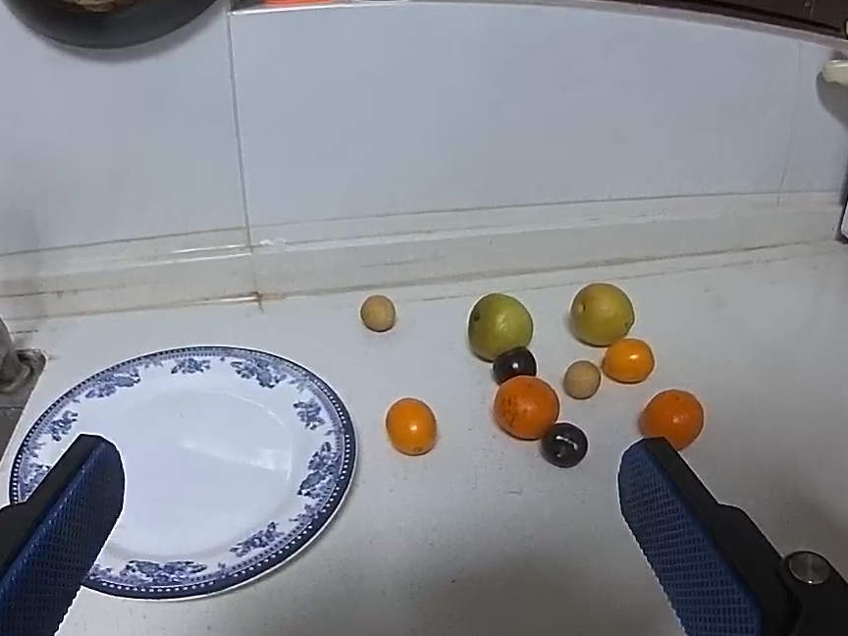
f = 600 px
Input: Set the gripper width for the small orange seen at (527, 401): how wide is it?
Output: 3.9 centimetres
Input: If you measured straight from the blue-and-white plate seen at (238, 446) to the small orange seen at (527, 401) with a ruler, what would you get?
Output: 18.0 centimetres
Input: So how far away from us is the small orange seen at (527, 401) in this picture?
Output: 35.0 centimetres
